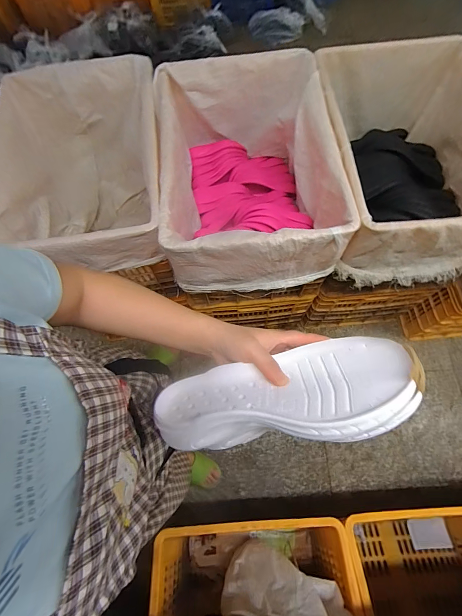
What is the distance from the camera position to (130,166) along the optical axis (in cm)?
114.5

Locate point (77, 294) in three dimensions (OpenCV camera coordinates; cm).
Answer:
(-18.6, -1.7, 36.6)

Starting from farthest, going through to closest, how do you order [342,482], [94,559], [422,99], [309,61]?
[342,482] → [422,99] → [309,61] → [94,559]

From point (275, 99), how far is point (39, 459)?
116.5 cm

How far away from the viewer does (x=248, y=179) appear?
1.15 meters

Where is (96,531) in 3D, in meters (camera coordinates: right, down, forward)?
(-0.107, 0.178, 0.240)

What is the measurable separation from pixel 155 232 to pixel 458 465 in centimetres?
143.5

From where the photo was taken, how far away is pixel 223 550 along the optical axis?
91.0 centimetres

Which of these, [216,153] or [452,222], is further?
[216,153]

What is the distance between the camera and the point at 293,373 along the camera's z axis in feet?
1.11

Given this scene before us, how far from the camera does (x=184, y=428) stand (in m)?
0.33

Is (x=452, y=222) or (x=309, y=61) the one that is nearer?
(x=452, y=222)

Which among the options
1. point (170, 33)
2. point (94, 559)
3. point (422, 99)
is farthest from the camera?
point (170, 33)

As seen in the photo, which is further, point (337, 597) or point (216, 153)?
point (216, 153)

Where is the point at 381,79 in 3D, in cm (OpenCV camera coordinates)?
(50.3, -76.4, 100.6)

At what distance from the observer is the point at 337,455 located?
122.3 centimetres

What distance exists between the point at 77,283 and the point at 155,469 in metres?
0.31

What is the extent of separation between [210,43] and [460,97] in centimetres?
186.7

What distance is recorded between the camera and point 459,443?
4.017ft

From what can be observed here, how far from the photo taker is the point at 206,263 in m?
0.75

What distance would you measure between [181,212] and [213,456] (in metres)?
1.03

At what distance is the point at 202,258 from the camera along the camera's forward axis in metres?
0.73

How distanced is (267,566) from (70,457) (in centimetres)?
76.4
